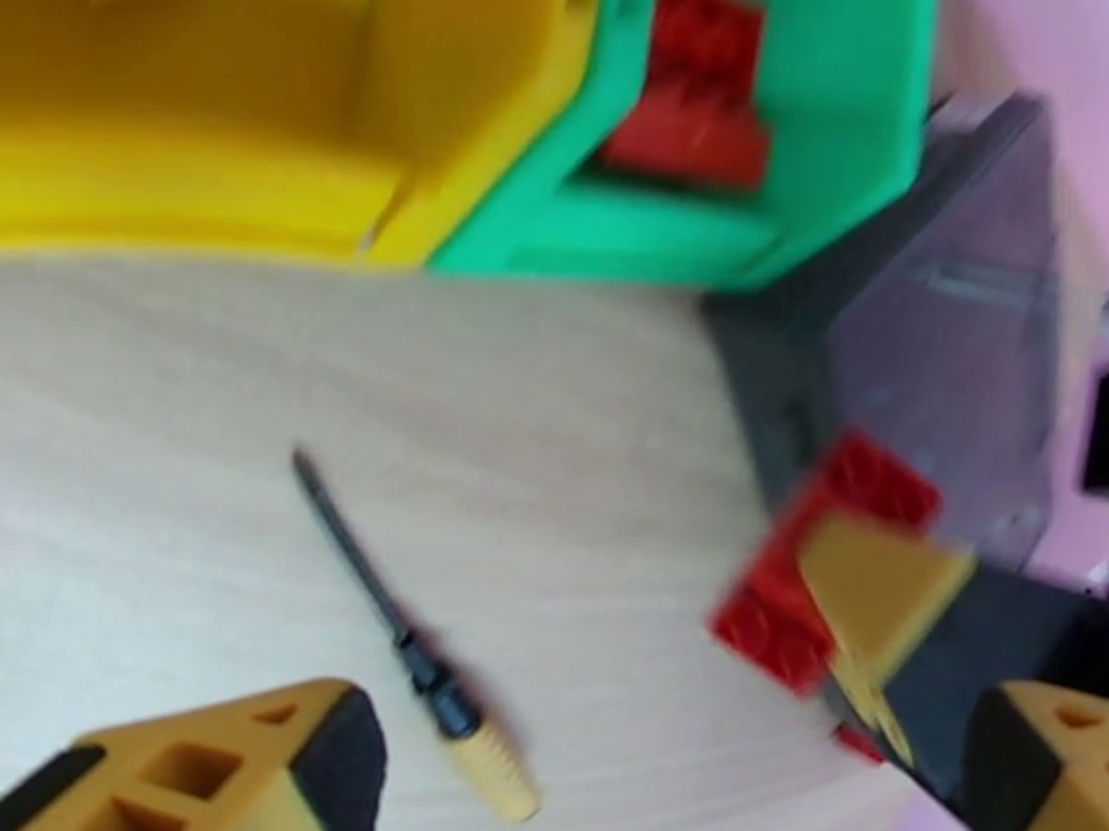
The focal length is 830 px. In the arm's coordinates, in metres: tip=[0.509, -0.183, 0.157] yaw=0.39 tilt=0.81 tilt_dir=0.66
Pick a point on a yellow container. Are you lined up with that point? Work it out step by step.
Yellow container: at (173, 171)
Spot straight below the gripper: (264, 410)
Gap right in the image ≈ -0.026 m
Gap up in the image ≈ 0.064 m
Image right, in the arm's axes = (cos(yaw), sin(yaw)) = (cos(0.39), sin(0.39)) = (0.925, 0.380)
Image up, in the arm's axes = (-sin(yaw), cos(yaw)) = (-0.380, 0.925)
Move = gap right · image right + gap up · image up = -0.026 · (0.925, 0.380) + 0.064 · (-0.380, 0.925) = (-0.048, 0.049) m
New position = tip + move = (0.509, -0.183) + (-0.048, 0.049) = (0.461, -0.134) m
Distance to move = √((-0.048)² + 0.049²) = 0.069 m
Lined up (within 0.02 m)? 0.069 ≥ 0.02, so no
